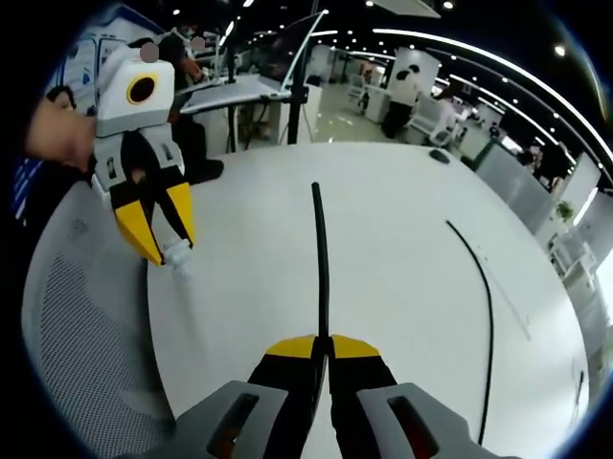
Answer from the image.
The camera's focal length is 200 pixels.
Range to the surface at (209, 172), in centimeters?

36.0

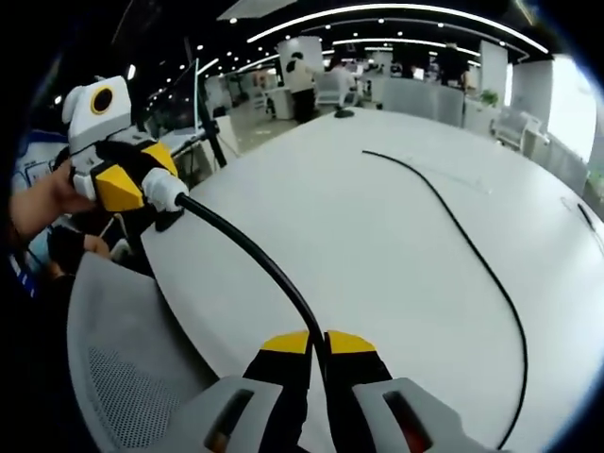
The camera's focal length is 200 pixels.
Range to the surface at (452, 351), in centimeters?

15.8

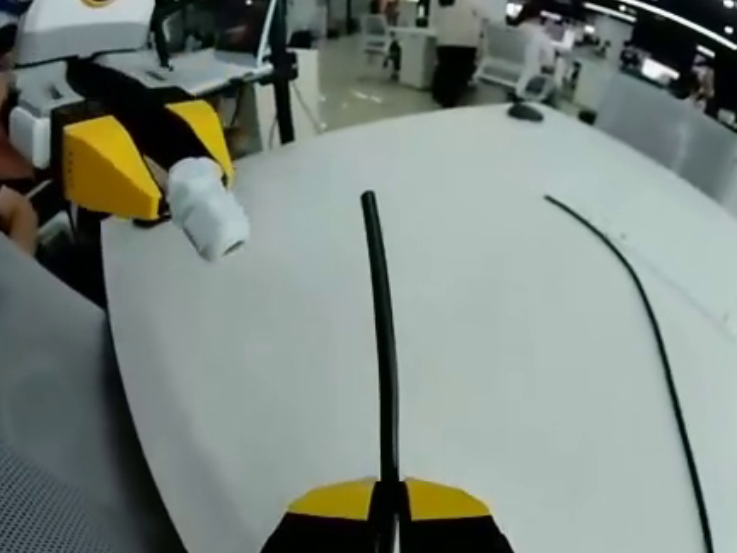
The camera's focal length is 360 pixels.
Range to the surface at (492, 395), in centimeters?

25.6

